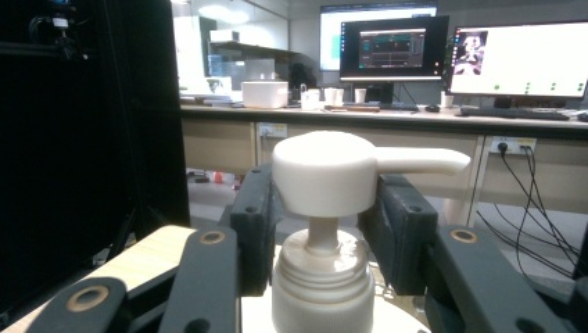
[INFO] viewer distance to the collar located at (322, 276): 0.08 meters
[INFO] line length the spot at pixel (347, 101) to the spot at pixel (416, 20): 0.62 meters
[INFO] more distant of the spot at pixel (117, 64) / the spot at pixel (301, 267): the spot at pixel (117, 64)
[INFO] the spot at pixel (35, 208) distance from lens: 1.16 meters
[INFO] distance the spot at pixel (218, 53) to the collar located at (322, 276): 5.26 meters
